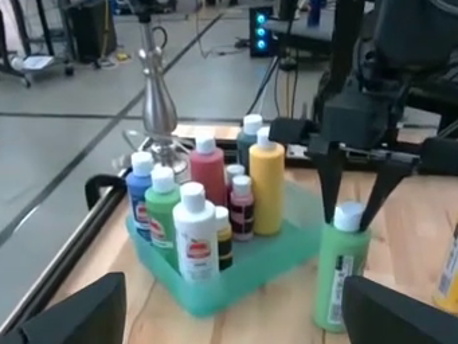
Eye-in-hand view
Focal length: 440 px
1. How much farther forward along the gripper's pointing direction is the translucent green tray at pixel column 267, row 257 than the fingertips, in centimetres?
36 cm
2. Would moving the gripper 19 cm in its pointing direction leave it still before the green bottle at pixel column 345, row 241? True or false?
true
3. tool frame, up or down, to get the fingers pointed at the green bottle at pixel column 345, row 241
down
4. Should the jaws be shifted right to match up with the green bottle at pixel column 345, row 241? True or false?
true
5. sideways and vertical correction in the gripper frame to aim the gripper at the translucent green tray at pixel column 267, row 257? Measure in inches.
right by 3 in; down by 6 in
